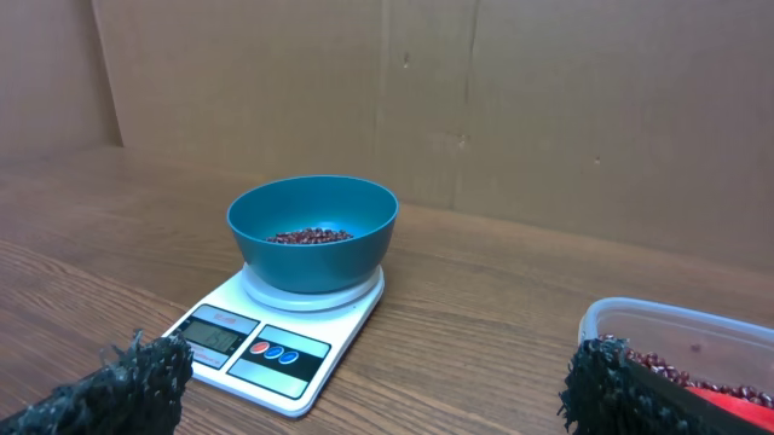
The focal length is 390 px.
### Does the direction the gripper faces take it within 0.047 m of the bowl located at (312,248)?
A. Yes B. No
B. No

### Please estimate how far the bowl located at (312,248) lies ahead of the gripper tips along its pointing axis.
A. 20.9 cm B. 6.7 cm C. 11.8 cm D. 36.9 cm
A. 20.9 cm

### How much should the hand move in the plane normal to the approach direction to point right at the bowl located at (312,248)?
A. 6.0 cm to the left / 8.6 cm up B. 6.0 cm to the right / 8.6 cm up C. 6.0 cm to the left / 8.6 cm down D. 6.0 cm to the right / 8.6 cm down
C. 6.0 cm to the left / 8.6 cm down

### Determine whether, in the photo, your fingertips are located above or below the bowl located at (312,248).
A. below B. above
A. below

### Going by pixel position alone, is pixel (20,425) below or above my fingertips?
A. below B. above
A. below

